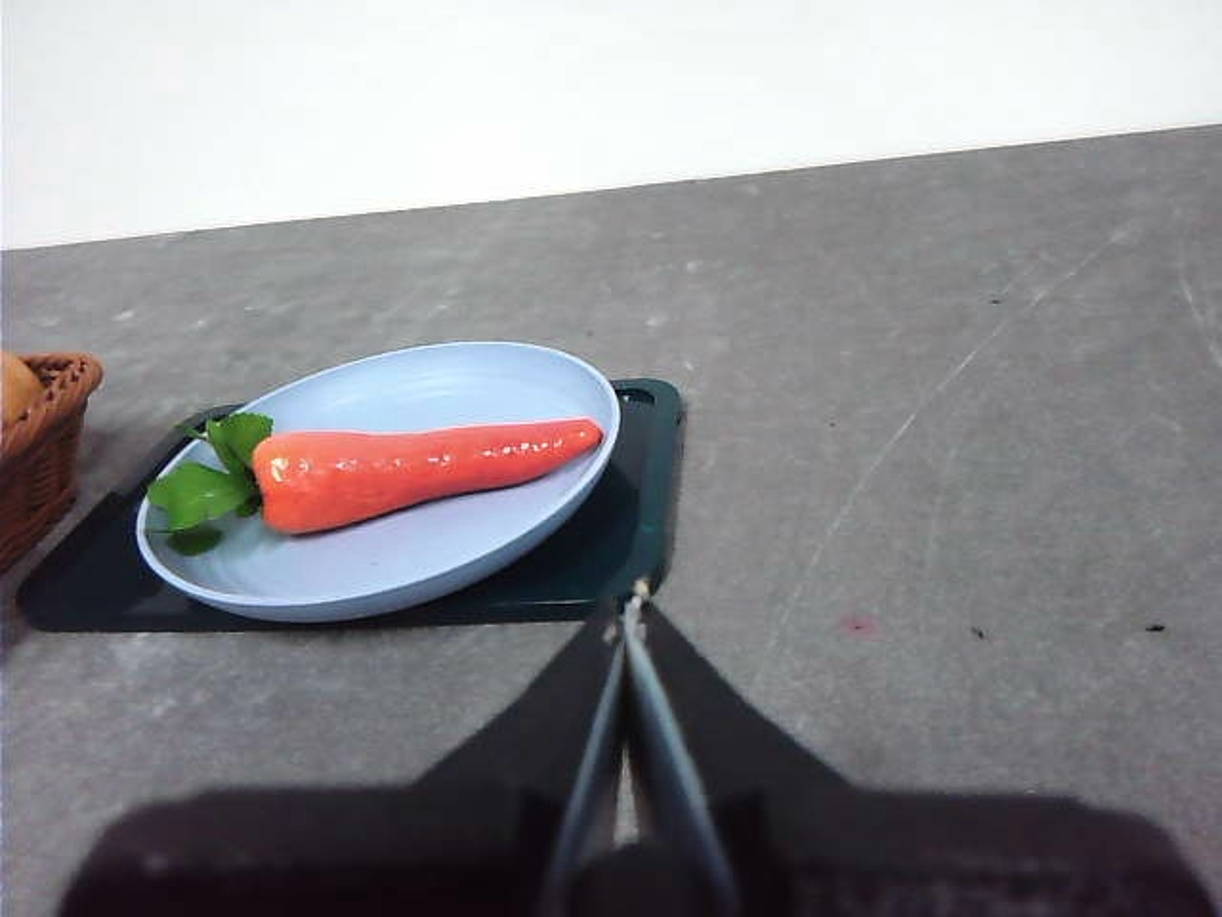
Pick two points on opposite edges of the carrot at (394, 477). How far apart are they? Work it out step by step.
True size ≈ 11.5 cm
Opposite edges: (257, 484), (551, 470)
Apparent size = √((551 - 257)² + (484 - 470)²) = 294 px
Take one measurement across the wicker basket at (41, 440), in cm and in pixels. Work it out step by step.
True size ≈ 9.9 cm
Opposite edges: (16, 559), (62, 354)
Apparent size = √((62 - 16)² + (559 - 354)²) = 210 px
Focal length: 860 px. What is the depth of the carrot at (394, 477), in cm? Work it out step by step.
Distance = focal length · true size / apparent size = 860 · 11.5 / 294 = 33.6 cm
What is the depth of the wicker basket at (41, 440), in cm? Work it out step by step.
Distance = focal length · true size / apparent size = 860 · 9.9 / 210 = 40.5 cm
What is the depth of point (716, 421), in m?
0.40
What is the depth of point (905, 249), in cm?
54.0
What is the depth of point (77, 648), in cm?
33.2
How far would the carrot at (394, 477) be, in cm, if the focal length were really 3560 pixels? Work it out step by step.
Distance = focal length · true size / apparent size = 3560 · 11.5 / 294 = 139.3 cm
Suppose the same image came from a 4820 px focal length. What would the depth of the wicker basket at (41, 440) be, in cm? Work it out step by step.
Distance = focal length · true size / apparent size = 4820 · 9.9 / 210 = 227.2 cm
